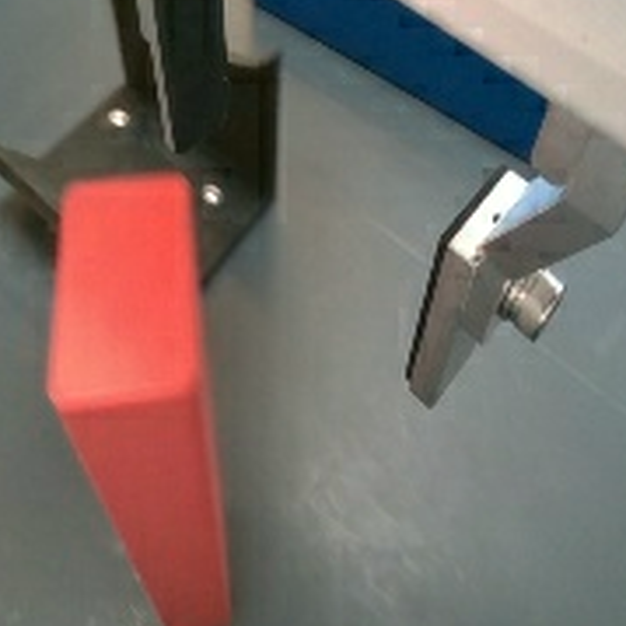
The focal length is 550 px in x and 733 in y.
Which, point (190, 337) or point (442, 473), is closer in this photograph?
point (190, 337)

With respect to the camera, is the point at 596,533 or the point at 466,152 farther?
the point at 466,152

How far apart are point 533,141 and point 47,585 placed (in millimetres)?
319

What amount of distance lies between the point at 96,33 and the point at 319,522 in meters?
0.30

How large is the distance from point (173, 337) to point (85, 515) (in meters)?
0.17

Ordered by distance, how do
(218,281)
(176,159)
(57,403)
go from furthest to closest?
(176,159) → (218,281) → (57,403)

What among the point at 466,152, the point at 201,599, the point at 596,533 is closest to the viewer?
the point at 201,599

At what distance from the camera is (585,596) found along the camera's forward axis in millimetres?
236

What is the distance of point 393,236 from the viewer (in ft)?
1.04

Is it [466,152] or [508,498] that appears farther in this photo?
[466,152]

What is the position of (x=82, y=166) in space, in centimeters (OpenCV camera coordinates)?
(-13.4, -6.4, 31.1)

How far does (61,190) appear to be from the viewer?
0.952 feet

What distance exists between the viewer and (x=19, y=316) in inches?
10.70

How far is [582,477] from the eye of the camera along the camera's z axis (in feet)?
0.86

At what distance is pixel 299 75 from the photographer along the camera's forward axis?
37.3 centimetres

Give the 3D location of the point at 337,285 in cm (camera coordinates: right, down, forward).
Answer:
(1.3, -1.1, 29.8)

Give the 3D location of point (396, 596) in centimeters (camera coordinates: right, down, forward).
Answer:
(3.5, 9.0, 22.9)

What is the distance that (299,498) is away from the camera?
0.24m

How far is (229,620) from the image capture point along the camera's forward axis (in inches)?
8.52

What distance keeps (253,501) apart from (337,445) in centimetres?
4.4

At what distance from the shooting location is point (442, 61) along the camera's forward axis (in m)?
0.35

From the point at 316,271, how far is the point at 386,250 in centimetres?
4.2

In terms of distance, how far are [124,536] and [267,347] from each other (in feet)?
0.48
